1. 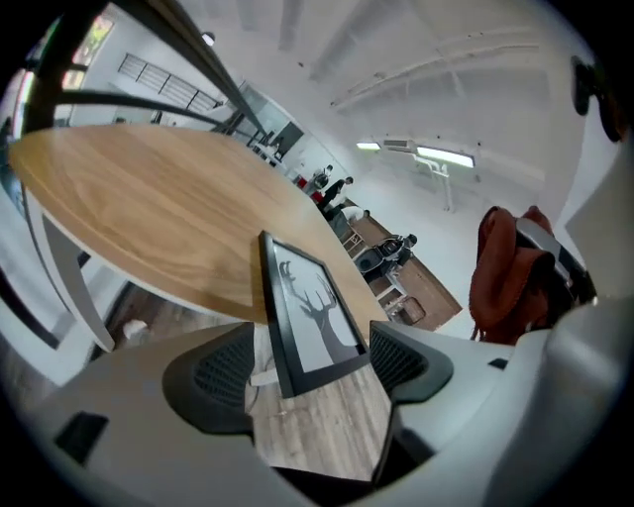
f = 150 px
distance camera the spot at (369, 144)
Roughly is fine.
3.9 meters

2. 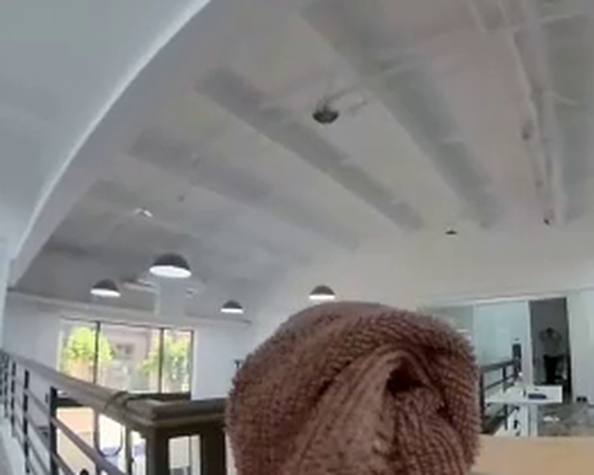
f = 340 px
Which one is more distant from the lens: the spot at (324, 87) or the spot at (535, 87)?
The spot at (324, 87)

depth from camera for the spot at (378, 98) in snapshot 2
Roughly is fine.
3.4 meters

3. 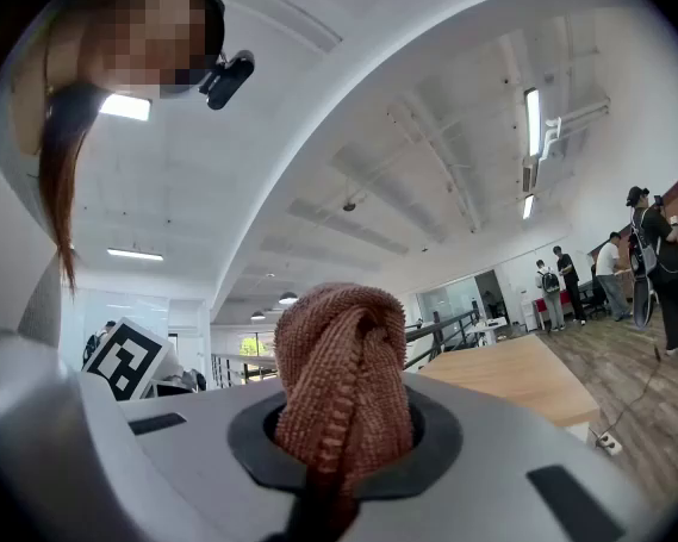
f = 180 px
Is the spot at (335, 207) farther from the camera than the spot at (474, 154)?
Yes

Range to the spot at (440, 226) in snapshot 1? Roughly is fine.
3.0 meters

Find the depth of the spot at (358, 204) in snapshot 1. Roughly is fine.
5.5 meters

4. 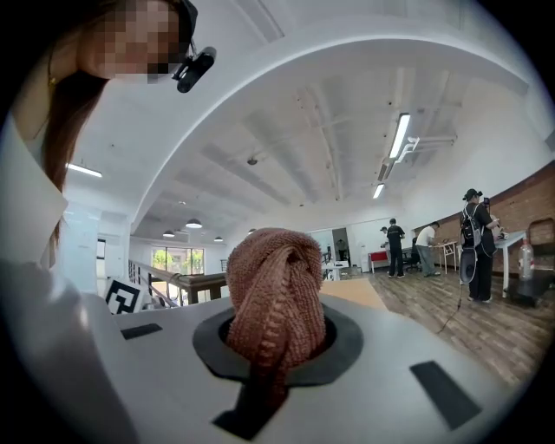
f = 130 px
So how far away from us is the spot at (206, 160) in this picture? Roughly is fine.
3.3 meters

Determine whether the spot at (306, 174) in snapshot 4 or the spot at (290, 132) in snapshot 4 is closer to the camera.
The spot at (290, 132) in snapshot 4

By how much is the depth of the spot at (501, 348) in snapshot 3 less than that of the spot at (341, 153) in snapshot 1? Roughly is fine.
4.5 meters

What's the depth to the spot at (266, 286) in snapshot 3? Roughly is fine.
7.3 meters

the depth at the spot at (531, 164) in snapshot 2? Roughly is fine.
3.9 meters

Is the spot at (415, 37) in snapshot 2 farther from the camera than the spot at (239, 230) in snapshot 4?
No

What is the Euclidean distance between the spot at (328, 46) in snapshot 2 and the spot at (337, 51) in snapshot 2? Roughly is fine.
0.1 meters

